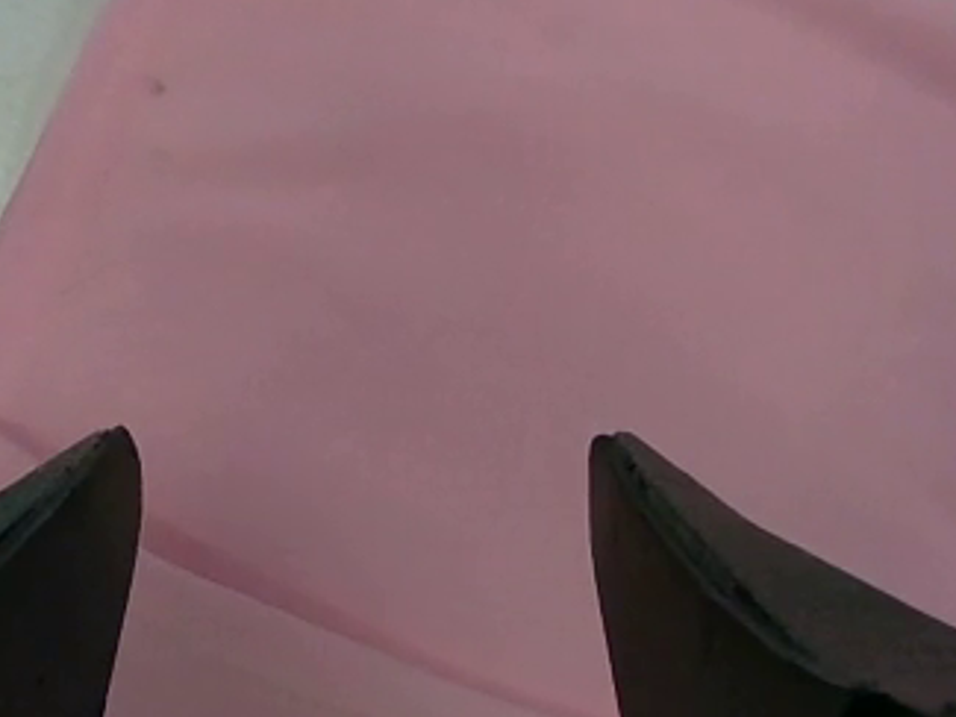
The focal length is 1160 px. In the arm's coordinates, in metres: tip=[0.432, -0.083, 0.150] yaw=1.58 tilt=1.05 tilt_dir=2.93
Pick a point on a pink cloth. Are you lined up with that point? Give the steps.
Pink cloth: at (507, 119)
Going straight down, the gripper lands at: (193, 460)
Gap right in the image ≈ 0.079 m
Gap up in the image ≈ 0.089 m
Image right, in the arm's axes = (cos(yaw), sin(yaw)) = (cos(1.58), sin(1.58)) = (-0.009, 1.000)
Image up, in the arm's axes = (-sin(yaw), cos(yaw)) = (-1.000, -0.009)
Move = gap right · image right + gap up · image up = 0.079 · (-0.009, 1.000) + 0.089 · (-1.000, -0.009) = (-0.090, 0.078) m
Target = tip + move = (0.432, -0.083) + (-0.090, 0.078) = (0.342, -0.005) m
Length of the move = √((-0.090)² + 0.078²) = 0.119 m
Lined up (within 0.02 m)? 0.119 ≥ 0.02, so no
